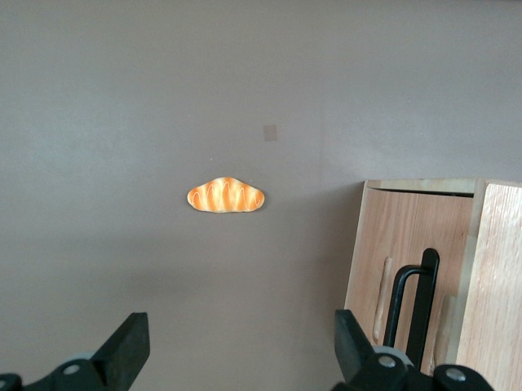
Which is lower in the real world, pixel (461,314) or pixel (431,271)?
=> pixel (431,271)
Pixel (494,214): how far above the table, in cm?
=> 32.5
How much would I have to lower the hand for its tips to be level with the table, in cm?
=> 42.3
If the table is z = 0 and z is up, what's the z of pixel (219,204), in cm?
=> 3.4
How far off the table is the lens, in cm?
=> 58.4
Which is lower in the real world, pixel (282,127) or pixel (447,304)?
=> pixel (282,127)
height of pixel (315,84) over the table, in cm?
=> 0.0
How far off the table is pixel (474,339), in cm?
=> 32.5
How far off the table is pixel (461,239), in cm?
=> 30.1
